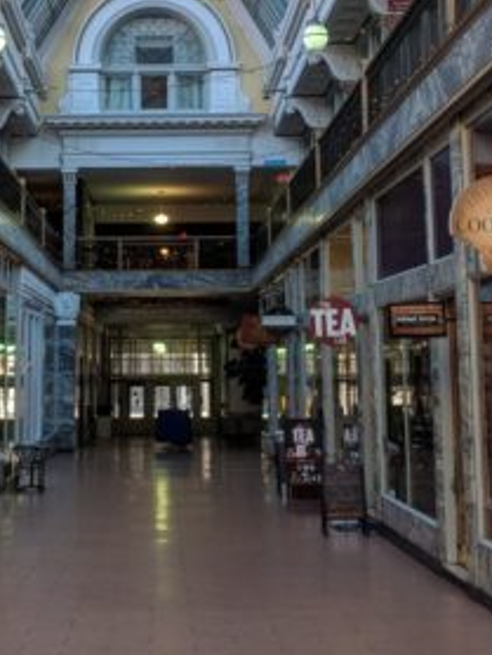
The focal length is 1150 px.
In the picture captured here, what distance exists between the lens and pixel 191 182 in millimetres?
34921

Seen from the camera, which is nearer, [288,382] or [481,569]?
[481,569]

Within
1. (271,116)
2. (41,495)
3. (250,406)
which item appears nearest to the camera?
(41,495)

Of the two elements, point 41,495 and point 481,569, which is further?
point 41,495

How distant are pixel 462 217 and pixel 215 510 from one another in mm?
9952

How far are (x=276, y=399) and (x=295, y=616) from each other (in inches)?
661

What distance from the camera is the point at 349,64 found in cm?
1952

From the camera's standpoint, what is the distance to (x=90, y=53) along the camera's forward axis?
3307cm

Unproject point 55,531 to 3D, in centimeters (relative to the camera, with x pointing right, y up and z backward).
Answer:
(-241, -255, -1464)

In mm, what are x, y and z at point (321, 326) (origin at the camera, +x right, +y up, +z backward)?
(963, 31, -14969)

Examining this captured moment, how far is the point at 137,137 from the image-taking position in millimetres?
31792

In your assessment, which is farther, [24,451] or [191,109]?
[191,109]

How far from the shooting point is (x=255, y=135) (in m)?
32.0

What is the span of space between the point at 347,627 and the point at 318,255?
37.6ft

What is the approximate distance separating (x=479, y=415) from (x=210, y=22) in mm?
25607

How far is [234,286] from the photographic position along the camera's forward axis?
30.8 metres

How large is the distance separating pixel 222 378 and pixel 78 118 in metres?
10.9

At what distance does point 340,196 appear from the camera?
17050mm

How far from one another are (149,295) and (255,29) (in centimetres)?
882

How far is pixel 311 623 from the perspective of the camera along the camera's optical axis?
9268mm

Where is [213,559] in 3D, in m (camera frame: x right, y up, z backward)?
(-0.36, -2.44, -12.47)

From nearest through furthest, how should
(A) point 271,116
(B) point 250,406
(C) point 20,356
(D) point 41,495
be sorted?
1. (D) point 41,495
2. (C) point 20,356
3. (A) point 271,116
4. (B) point 250,406

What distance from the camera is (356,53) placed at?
19481 millimetres
